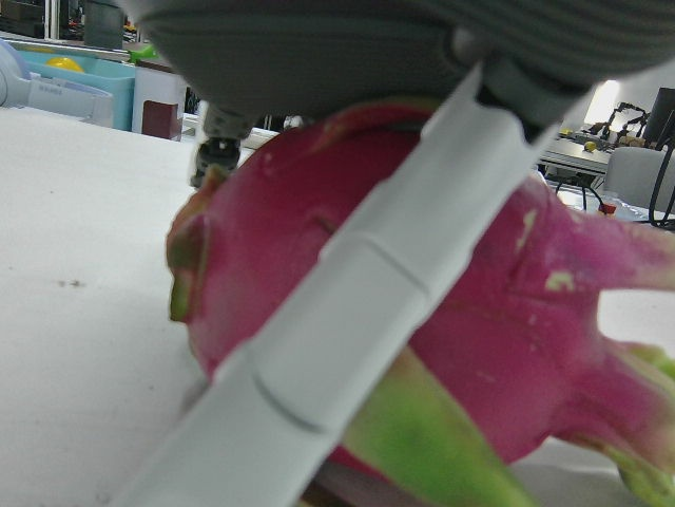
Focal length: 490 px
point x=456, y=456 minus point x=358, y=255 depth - 0.020 m.
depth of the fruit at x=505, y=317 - 0.099 m.
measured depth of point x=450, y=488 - 0.086 m.
